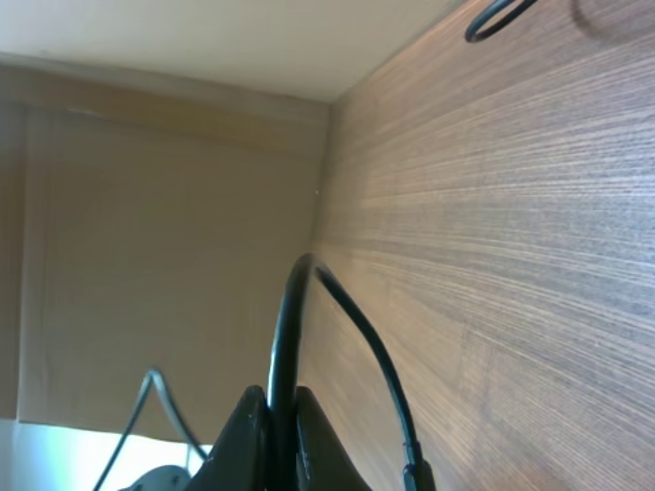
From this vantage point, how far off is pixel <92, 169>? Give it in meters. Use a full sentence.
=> Pixel <92, 169> has a depth from the camera of 0.861 m.
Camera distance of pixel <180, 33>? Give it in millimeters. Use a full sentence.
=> The distance from the camera to pixel <180, 33> is 612 mm.
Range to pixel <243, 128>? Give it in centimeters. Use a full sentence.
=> In camera coordinates, pixel <243, 128> has a depth of 88.6 cm.
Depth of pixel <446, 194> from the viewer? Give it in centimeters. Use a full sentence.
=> Pixel <446, 194> has a depth from the camera of 40.8 cm.
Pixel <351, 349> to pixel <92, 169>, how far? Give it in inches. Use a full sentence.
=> The straight-line distance between pixel <351, 349> and pixel <92, 169> is 25.4 in.
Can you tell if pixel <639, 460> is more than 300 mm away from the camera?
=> nope
